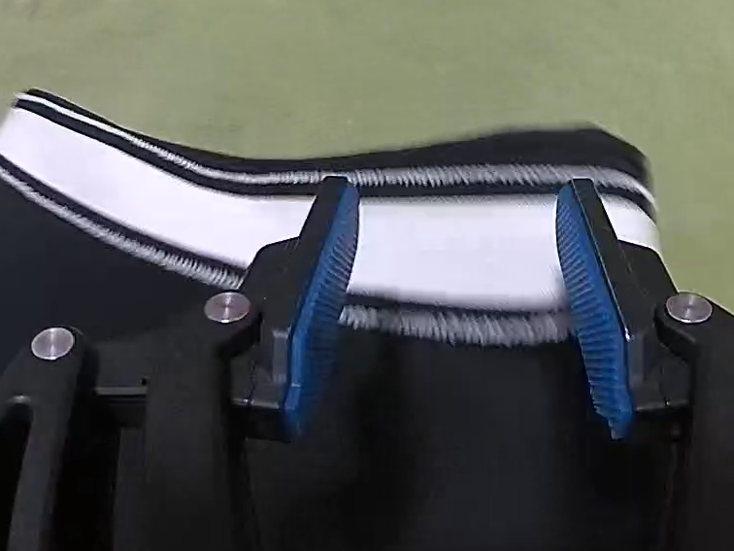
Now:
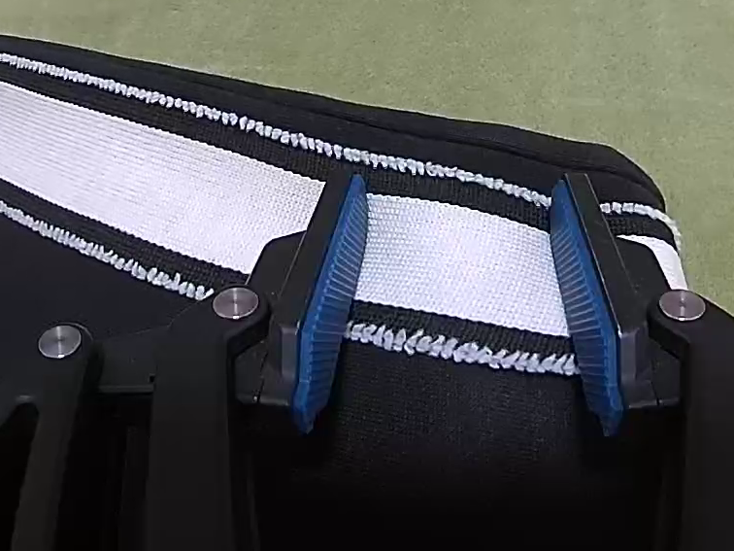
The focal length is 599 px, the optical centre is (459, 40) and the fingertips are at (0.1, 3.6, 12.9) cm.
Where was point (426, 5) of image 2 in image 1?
[488, 102]
